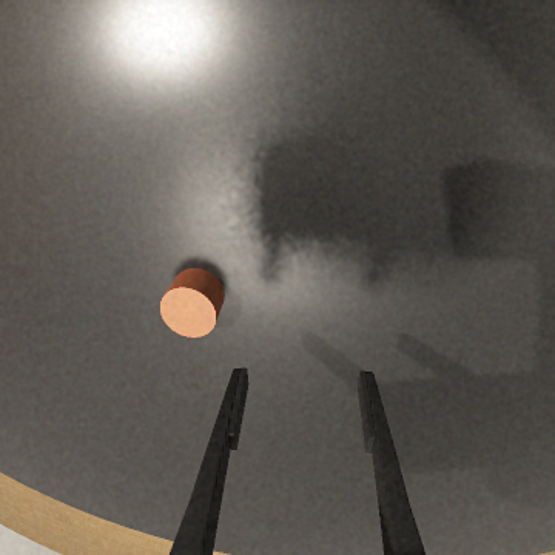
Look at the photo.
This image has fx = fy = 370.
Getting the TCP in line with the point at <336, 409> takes 0.8 in to the right and 3.1 in down.
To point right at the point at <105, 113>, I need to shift 3.7 in to the left and 4.0 in up.
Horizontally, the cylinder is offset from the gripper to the left.
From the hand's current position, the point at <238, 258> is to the left.
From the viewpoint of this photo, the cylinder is 6.7 in away.
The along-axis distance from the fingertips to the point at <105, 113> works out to 2.2 in.
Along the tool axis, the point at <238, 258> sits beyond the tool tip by 2.2 in.
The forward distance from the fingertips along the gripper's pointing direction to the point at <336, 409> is 2.1 in.
